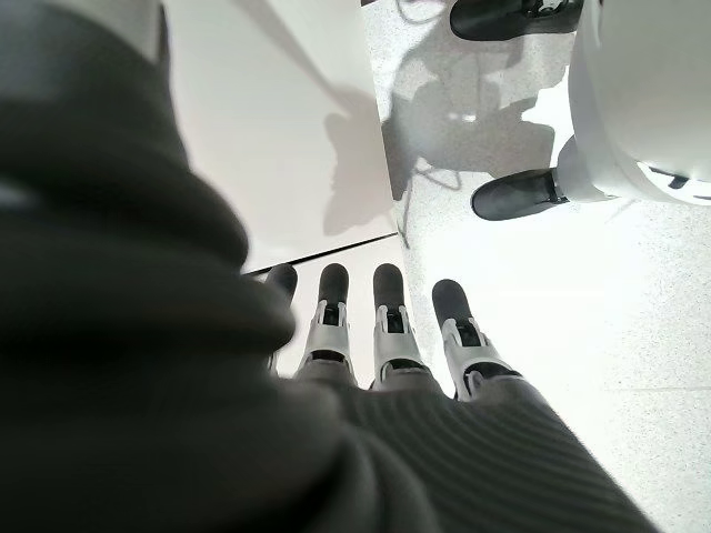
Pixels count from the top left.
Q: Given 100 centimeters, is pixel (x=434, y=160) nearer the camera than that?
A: yes
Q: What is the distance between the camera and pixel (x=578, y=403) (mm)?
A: 530 millimeters
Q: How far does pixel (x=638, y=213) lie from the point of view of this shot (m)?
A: 0.460 meters
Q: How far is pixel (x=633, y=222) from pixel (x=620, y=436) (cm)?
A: 33.5 centimeters
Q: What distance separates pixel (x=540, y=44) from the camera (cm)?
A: 47.6 centimeters
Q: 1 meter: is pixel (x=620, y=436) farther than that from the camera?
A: no
